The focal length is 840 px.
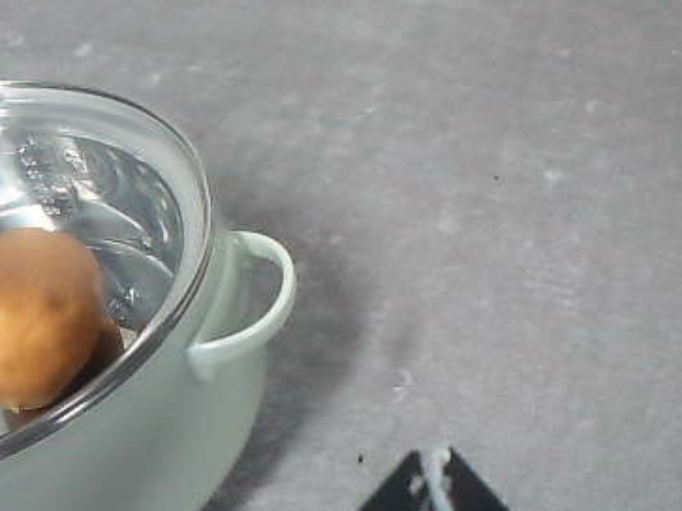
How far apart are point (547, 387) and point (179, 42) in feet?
1.470

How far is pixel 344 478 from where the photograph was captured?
0.441 meters

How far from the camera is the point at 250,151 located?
634mm

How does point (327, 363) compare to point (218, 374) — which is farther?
point (327, 363)

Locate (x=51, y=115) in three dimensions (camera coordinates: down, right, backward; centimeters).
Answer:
(-7.1, -14.6, -45.8)

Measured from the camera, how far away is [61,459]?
0.329 m

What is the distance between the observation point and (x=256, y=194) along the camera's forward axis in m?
0.601

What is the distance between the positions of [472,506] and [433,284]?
16.66 inches

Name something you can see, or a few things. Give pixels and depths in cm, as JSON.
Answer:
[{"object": "pot", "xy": [100, 481], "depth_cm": 34.7}, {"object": "orange-brown potato", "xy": [27, 318], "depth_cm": 40.1}]

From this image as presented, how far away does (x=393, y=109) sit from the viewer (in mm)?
651

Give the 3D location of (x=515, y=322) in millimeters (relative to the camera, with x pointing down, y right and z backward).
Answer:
(40, 104, -498)

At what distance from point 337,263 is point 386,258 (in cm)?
3.2

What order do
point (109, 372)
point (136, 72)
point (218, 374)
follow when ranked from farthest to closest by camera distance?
point (136, 72) > point (218, 374) > point (109, 372)

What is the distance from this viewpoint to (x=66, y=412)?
1.063ft

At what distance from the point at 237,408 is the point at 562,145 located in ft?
1.060

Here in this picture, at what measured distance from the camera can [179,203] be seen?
0.416 m

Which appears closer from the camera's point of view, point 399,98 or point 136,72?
point 399,98

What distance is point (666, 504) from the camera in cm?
40.7
